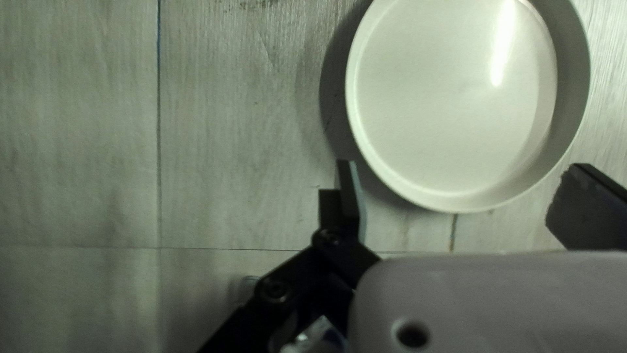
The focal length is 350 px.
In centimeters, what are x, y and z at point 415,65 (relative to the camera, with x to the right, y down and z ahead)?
(10.7, -11.2, 35.8)

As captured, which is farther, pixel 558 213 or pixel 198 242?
pixel 198 242

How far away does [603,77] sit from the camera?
39.3 cm

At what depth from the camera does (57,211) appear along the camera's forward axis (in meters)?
0.34

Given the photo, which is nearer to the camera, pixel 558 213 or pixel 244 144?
pixel 558 213

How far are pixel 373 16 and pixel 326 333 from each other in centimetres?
33.2

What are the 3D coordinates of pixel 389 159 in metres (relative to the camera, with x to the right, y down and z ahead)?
(0.082, -0.017, 0.371)

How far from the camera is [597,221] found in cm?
12.5

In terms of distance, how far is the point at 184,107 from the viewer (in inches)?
13.22

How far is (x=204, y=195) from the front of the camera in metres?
0.35

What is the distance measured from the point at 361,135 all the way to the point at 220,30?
169 millimetres

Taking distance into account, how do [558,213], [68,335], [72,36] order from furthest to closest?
[68,335]
[72,36]
[558,213]

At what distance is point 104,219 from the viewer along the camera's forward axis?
343 millimetres

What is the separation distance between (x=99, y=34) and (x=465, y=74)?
35.5cm

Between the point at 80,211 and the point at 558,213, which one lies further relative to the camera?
the point at 80,211

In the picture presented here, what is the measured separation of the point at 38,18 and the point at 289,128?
23.9cm

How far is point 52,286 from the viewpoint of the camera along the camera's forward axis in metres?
0.35

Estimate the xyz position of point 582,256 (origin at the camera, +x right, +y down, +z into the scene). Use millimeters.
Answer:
(62, 18, 80)

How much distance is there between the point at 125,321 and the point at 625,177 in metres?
0.59

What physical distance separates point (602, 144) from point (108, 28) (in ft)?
1.76

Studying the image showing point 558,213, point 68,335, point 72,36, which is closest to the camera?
point 558,213

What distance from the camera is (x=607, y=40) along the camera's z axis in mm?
387

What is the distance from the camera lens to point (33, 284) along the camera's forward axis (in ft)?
1.13
